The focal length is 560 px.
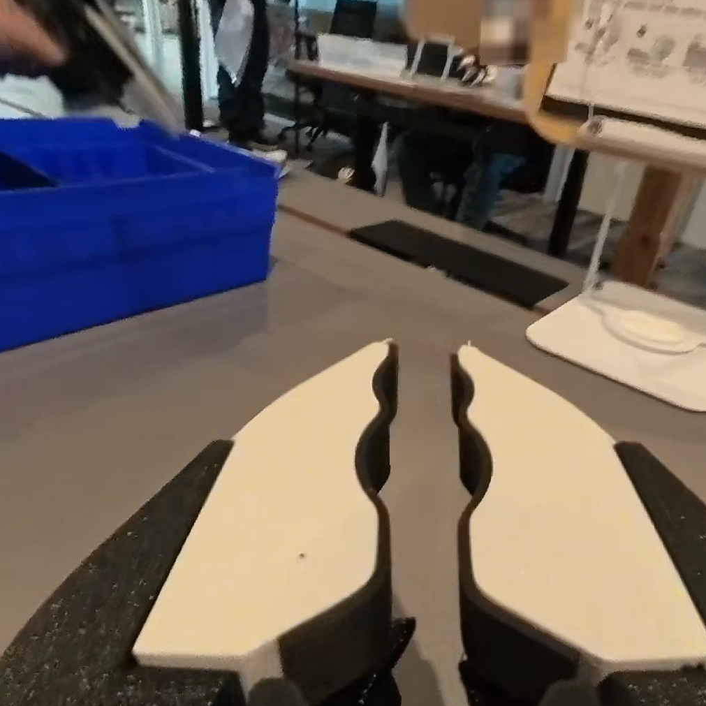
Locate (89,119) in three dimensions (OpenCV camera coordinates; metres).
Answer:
(-0.238, -0.216, 0.585)

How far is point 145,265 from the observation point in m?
0.445

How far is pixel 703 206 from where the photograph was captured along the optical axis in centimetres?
323.0

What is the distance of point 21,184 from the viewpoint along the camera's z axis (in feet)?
1.685

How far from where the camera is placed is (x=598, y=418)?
37.8 centimetres

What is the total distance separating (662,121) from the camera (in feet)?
1.395

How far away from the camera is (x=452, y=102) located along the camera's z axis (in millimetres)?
1871

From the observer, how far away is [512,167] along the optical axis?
2.269 metres

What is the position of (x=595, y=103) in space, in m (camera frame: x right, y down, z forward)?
(0.201, -0.201, 0.450)

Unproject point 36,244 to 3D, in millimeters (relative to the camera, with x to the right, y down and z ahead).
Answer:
(-190, -64, 385)

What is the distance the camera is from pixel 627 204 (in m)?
3.602

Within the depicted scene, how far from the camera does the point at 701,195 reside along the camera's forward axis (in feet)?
10.550
